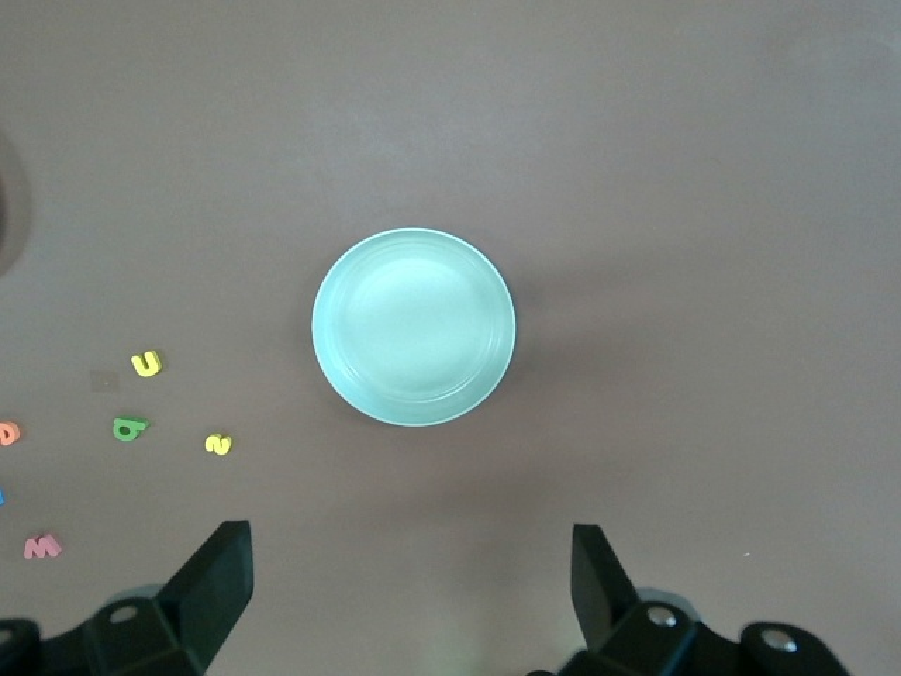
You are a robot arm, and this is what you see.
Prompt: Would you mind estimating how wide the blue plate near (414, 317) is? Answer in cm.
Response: 19.7 centimeters

